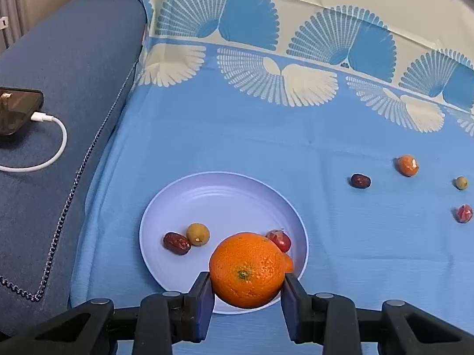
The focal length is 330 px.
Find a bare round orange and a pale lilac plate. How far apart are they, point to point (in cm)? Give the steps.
Bare round orange: at (247, 270), depth ≈ 13.2 cm
Pale lilac plate: at (215, 198), depth ≈ 43.3 cm
Difference in the image plane ≈ 5.5 cm
Depth difference = 43.3 − 13.2 = 30.1 cm
Total distance = √(difference in the image plane² + depth difference²) = √(5.5² + 30.1²) = 30.6 cm
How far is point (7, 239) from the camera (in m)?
0.228
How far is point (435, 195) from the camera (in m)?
0.528
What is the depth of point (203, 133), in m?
0.530
